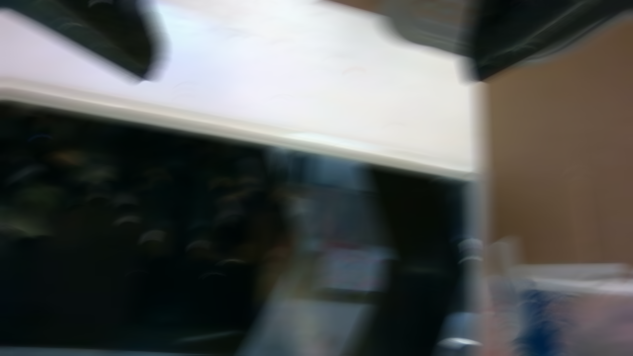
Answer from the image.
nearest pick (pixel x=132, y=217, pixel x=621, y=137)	pixel x=621, y=137
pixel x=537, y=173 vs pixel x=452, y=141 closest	pixel x=537, y=173
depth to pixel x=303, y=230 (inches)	26.8
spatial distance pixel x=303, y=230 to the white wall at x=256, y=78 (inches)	13.5
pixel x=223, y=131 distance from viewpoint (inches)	26.4
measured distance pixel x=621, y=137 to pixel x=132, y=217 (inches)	33.3
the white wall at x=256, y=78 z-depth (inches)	27.3
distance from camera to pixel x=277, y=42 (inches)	28.7
